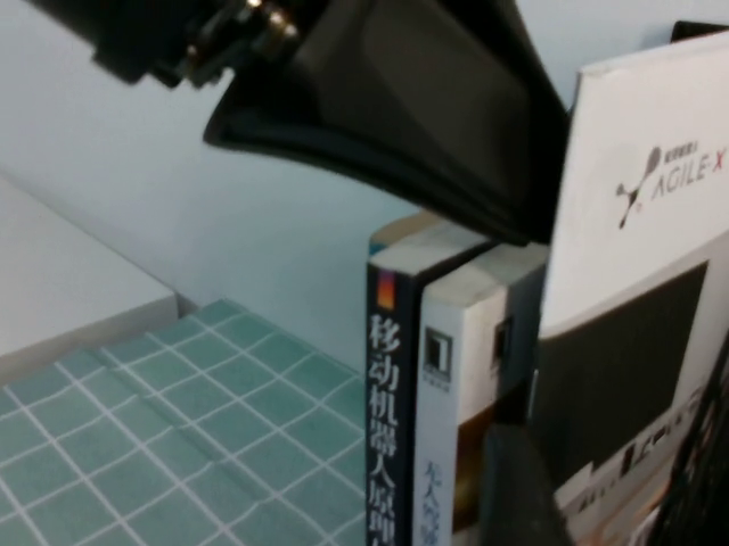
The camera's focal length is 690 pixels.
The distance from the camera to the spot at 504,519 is 8.3 centimeters.
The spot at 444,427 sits 16.1 centimeters from the camera.
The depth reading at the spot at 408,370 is 16.3 centimeters.
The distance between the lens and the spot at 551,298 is 14.0 centimeters.
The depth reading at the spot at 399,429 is 17.3 centimeters.
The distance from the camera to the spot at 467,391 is 15.6 centimeters.
